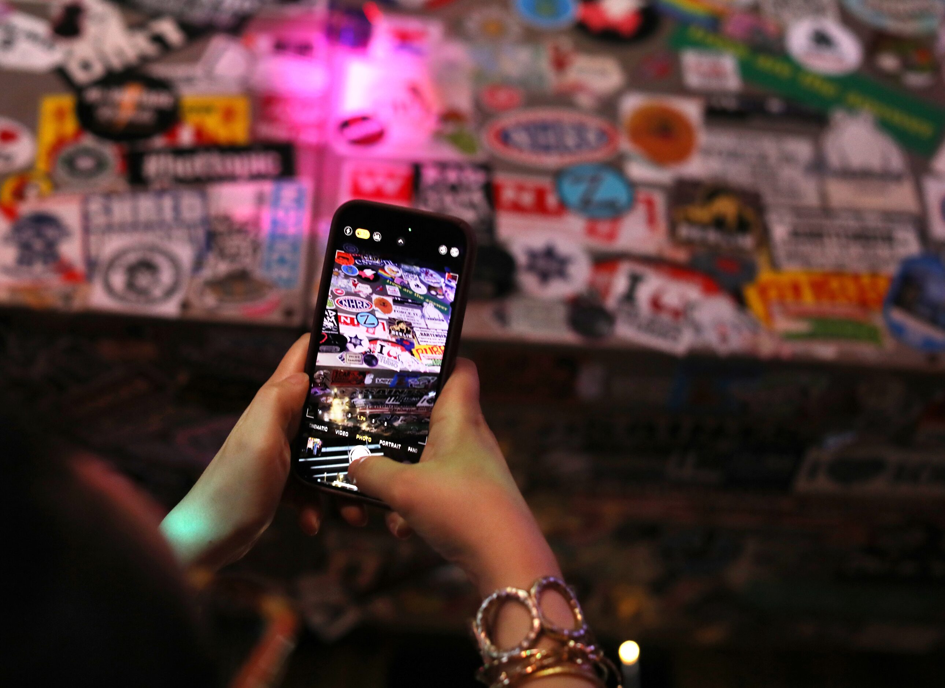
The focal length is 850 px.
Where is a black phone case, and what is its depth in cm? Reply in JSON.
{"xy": [323, 302], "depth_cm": 42.7}
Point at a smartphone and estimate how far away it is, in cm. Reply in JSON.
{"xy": [380, 336], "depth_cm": 43.4}
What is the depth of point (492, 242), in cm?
56.1
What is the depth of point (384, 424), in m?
0.438
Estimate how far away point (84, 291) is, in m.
0.515
